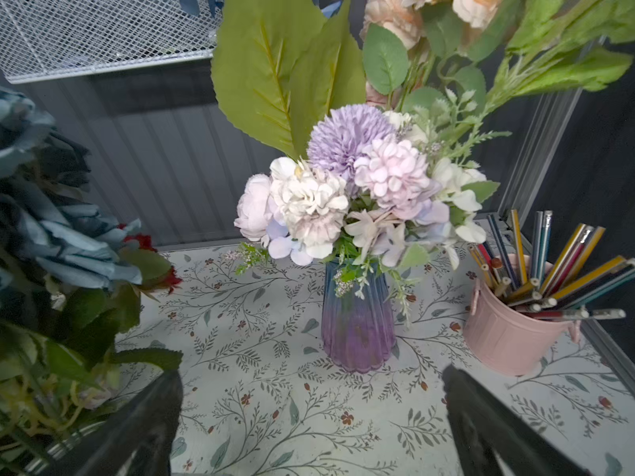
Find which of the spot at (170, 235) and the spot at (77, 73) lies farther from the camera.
the spot at (170, 235)

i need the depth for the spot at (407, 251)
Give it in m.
about 0.156 meters

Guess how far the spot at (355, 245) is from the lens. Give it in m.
about 0.196 meters

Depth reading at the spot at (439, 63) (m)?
about 0.205 meters

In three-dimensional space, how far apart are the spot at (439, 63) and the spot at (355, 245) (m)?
about 0.148 meters

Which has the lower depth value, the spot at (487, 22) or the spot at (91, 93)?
the spot at (487, 22)

